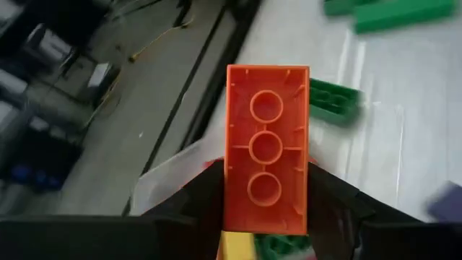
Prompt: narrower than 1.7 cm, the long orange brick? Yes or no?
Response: No

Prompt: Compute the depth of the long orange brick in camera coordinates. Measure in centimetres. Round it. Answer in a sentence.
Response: The distance from the camera to the long orange brick is 9 cm.

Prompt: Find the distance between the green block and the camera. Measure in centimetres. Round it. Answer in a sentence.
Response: The camera sees the green block at a depth of 23 cm.

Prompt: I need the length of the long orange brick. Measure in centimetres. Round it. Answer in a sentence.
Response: The actual length of the long orange brick is close to 7 cm.

